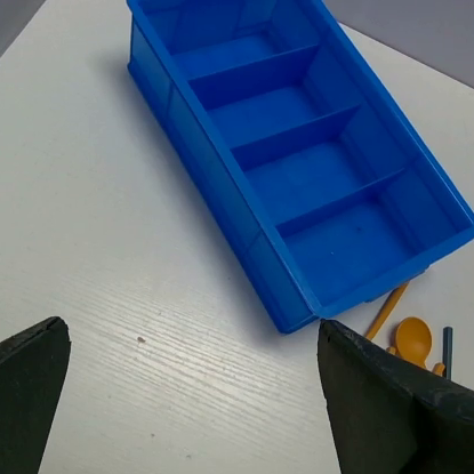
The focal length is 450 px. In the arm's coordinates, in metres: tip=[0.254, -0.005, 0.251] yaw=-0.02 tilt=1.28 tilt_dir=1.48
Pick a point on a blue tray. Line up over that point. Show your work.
Blue tray: pixel (334, 206)
Where the gripper would land: (130, 406)
Offset right in the picture ≈ 0.178 m
Offset up in the picture ≈ 0.189 m
Picture right, in the arm's axes = (cos(yaw), sin(yaw)) = (cos(-0.02), sin(-0.02)) = (1.000, -0.020)
Picture up, in the arm's axes = (-sin(yaw), cos(yaw)) = (0.020, 1.000)
Move = offset right × picture right + offset up × picture up = 0.178 × (1.000, -0.020) + 0.189 × (0.020, 1.000) = (0.182, 0.185) m
New position = tip + move = (0.254, -0.005) + (0.182, 0.185) = (0.436, 0.180) m
Distance to move = √(0.182² + 0.185²) = 0.260 m
Lined up before the move (within 0.02 m)? 0.260 ≥ 0.02, so no
